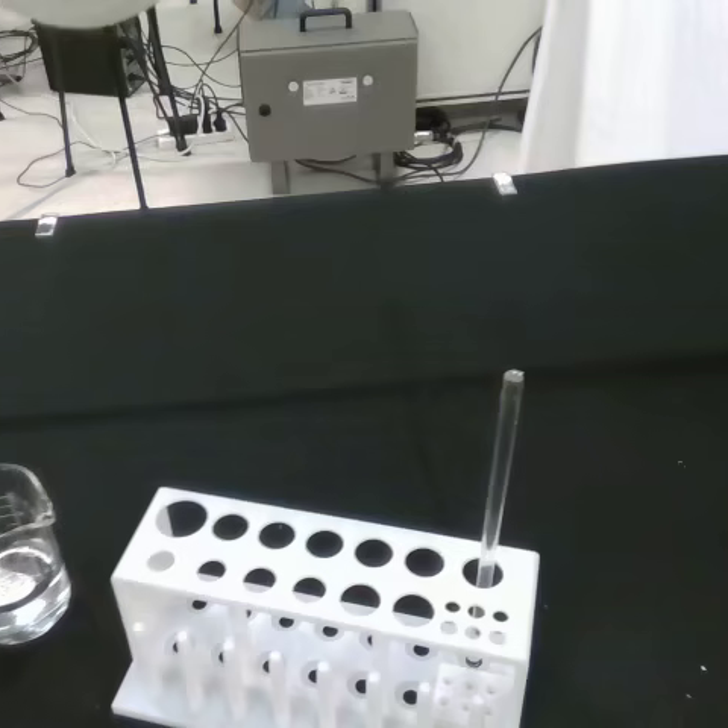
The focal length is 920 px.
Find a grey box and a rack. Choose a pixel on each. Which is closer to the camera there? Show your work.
Grey box: pixel (326, 85), depth ≈ 235.9 cm
Rack: pixel (320, 622), depth ≈ 48.9 cm
Compare the depths: 48.9 < 235.9
Answer: rack
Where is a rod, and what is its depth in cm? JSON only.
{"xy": [498, 476], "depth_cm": 43.0}
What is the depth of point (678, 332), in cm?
79.5
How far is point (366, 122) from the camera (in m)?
2.419
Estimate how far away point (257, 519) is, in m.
0.545
